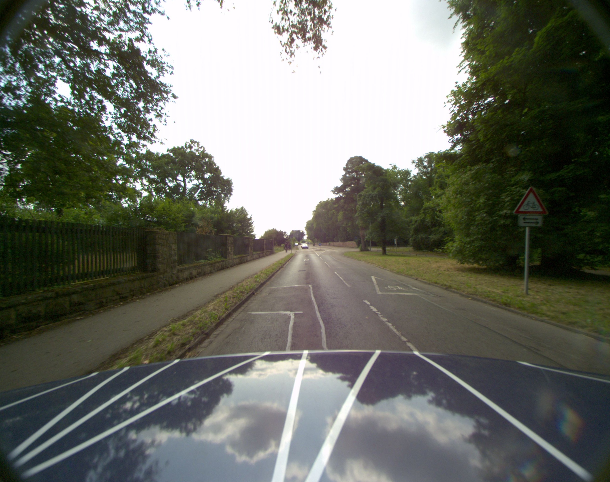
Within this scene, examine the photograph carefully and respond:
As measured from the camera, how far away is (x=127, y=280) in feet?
19.6

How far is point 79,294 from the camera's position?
4579mm

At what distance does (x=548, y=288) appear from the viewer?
6.93 m

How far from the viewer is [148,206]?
91.9 feet

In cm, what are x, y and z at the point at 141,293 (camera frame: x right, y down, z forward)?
(-477, 146, 621)

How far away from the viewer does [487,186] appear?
921 cm

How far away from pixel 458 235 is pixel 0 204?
15.4 metres

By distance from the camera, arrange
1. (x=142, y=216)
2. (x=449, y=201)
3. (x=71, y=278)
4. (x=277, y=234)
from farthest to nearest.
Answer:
1. (x=277, y=234)
2. (x=142, y=216)
3. (x=449, y=201)
4. (x=71, y=278)

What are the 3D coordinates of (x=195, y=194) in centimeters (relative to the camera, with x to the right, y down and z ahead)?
(-2496, -1110, 4830)

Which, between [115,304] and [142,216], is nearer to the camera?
[115,304]

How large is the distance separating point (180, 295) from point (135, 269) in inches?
57.9

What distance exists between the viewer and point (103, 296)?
502 cm

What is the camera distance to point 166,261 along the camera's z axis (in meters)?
7.34

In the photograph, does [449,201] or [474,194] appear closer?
[474,194]

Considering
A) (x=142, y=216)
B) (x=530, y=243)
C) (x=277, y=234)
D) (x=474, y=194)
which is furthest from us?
(x=277, y=234)

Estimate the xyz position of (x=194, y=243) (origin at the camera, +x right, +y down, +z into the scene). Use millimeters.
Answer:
(-5000, 29, 9629)

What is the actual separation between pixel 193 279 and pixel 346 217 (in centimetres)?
3047

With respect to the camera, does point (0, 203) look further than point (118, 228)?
No

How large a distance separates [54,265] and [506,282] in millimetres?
13101

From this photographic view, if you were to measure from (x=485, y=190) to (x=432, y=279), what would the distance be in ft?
16.5

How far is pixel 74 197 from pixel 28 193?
856mm

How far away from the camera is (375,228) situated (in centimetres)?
2607

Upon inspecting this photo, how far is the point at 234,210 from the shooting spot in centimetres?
3744
